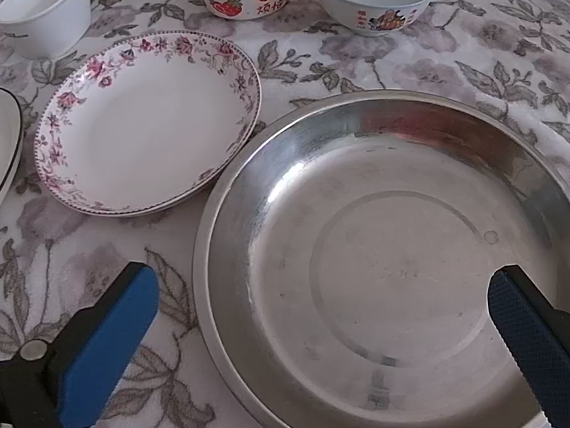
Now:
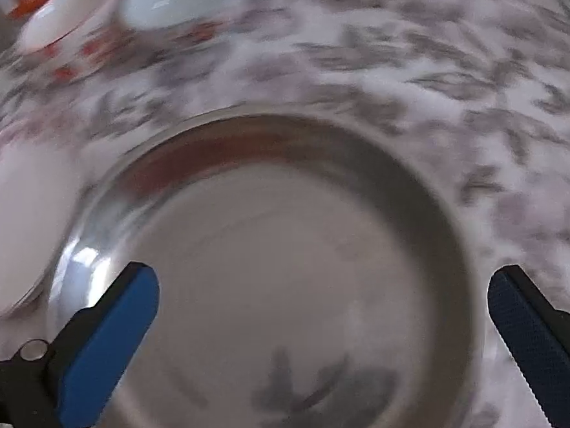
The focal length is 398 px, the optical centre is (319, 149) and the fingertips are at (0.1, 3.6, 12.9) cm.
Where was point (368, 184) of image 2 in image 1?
[518, 190]
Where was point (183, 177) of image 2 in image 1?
[358, 138]
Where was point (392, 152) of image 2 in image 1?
[549, 170]
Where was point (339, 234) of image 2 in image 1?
[486, 223]
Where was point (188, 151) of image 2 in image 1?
[374, 117]
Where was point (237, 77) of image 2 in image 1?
[404, 71]
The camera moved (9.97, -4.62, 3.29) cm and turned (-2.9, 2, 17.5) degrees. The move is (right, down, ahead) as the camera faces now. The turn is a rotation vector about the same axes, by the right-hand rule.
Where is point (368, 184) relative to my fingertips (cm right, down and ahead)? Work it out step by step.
Match in image 1: (518, 190)
Lens distortion: too large to triangulate
Depth by eye ≈ 22.1 cm
Right of the camera = (x − centre x) × depth ÷ focal length = (368 − 319) × 22.1 ÷ 398 = 2.7 cm
Down from the camera = (y − centre y) × depth ÷ focal length = (184 − 149) × 22.1 ÷ 398 = 1.9 cm
From the fingertips = (right, down, depth) − fingertips = (2.7, 1.9, 22.1) − (0.1, 3.6, 12.9) = (2.6, -1.7, 9.2) cm
Between the fingers? no
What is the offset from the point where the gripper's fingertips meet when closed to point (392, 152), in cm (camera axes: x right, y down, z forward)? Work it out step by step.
Match in image 1: (549, 170)
Lens distortion: too large to triangulate
Depth by eye ≈ 20.8 cm
Right of the camera = (x − centre x) × depth ÷ focal length = (392 − 319) × 20.8 ÷ 398 = 3.8 cm
Down from the camera = (y − centre y) × depth ÷ focal length = (152 − 149) × 20.8 ÷ 398 = 0.2 cm
From the fingertips = (right, down, depth) − fingertips = (3.8, 0.2, 20.8) − (0.1, 3.6, 12.9) = (3.7, -3.4, 7.9) cm
Between the fingers? no
